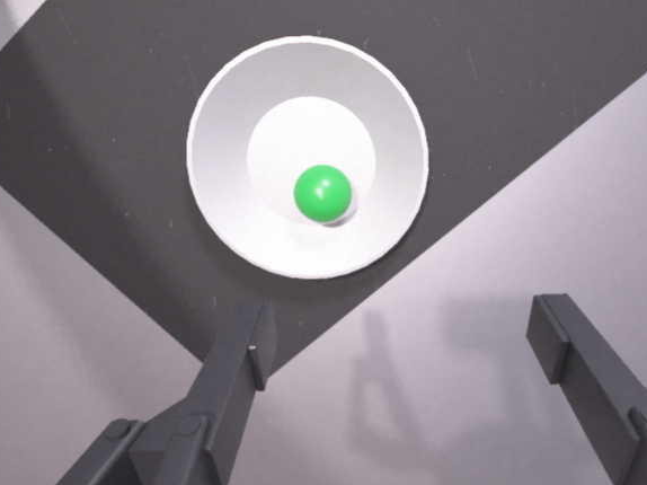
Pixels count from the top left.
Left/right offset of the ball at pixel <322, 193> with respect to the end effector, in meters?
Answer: Should be 0.041 m left.
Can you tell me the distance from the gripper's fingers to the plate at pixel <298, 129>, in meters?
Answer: I estimate 0.216 m.
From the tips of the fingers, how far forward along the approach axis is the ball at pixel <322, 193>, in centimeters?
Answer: 15.8 cm.
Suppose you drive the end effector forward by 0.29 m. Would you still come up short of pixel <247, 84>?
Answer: Nope.
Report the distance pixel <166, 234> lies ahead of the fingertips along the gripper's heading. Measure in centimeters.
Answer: Pixel <166, 234> is 19.1 cm ahead.
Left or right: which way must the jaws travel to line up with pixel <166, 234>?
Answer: Left.
